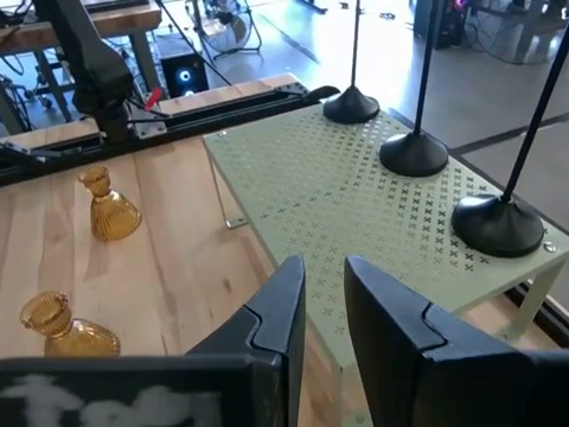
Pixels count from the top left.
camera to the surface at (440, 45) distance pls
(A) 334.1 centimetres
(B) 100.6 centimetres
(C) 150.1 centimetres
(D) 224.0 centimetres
A
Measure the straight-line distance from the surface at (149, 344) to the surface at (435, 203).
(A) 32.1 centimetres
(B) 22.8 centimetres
A
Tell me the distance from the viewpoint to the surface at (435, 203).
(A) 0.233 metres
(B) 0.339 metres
B
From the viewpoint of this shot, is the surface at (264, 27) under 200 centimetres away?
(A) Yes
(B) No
B
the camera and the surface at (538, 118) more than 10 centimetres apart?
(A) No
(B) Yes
B
